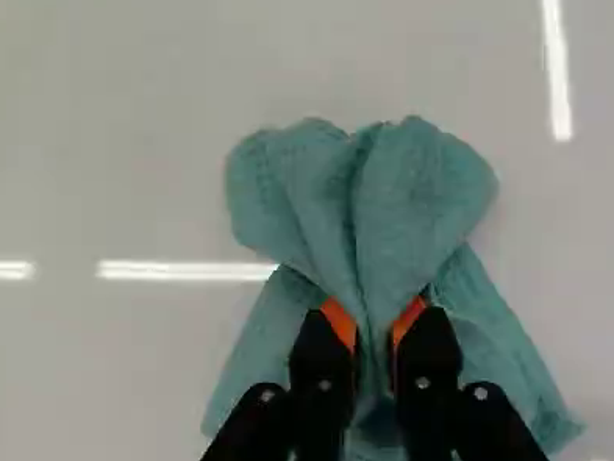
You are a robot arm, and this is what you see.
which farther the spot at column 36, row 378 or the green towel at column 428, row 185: the spot at column 36, row 378
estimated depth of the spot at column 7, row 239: 25.7 cm
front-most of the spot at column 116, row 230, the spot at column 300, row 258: the spot at column 300, row 258
